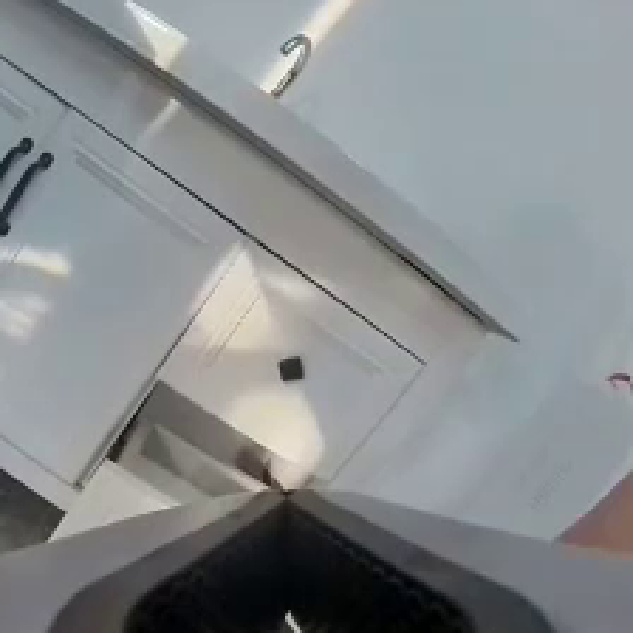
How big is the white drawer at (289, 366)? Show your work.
True size ≈ 28.6 cm
Edge pixels: (205, 310), (374, 422)
Size in the image = sqrt((374 - 205)^2 + (422 - 310)^2) = 203 px
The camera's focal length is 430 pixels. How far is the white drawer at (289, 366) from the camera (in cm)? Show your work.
Distance from the camera = focal length * true size / size in the image = 430 * 28.6 / 203 = 60.6 cm
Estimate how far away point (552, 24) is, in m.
0.98
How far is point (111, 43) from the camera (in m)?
0.48
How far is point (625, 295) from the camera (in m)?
1.05
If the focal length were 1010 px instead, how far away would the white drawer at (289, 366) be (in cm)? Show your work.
Distance from the camera = focal length * true size / size in the image = 1010 * 28.6 / 203 = 142.3 cm
